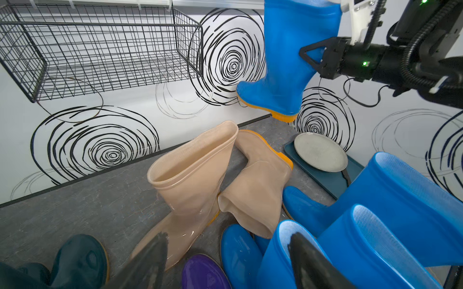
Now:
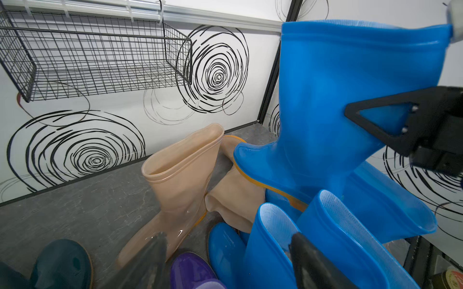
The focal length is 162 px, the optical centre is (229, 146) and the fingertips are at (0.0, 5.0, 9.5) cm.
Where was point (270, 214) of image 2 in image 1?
[290, 231]
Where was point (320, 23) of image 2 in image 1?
out of view
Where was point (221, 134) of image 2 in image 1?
[235, 133]
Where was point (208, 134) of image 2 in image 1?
[220, 133]
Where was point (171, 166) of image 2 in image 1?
[179, 172]
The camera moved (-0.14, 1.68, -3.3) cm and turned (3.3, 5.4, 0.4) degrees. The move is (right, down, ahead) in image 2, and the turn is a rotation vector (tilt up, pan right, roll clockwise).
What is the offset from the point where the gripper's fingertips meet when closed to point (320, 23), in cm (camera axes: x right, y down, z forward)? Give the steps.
Match in image 1: out of view, so can't triangulate
Estimated depth ≈ 19.3 cm
Right of the camera ≈ 10.8 cm
Down from the camera ≈ -13.8 cm
Offset = (right, down, depth) − fingertips = (10.8, -13.8, 19.3) − (0.0, 5.0, 9.5) = (10.8, -18.8, 9.8) cm
Between the fingers? no
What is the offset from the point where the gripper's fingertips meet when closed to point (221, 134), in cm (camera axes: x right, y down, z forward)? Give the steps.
Match in image 1: (235, 133)
Lens distortion: small
With the camera's turn undone = (235, 133) rotated by (-3.3, -5.4, -0.4) degrees = (220, 142)
Shift in y = 142 − 134 = 8 px, too small to triangulate
Estimated depth ≈ 32.7 cm
Right of the camera ≈ -1.7 cm
Down from the camera ≈ -2.2 cm
Offset = (right, down, depth) − fingertips = (-1.7, -2.2, 32.7) − (0.0, 5.0, 9.5) = (-1.7, -7.2, 23.2) cm
Between the fingers? no
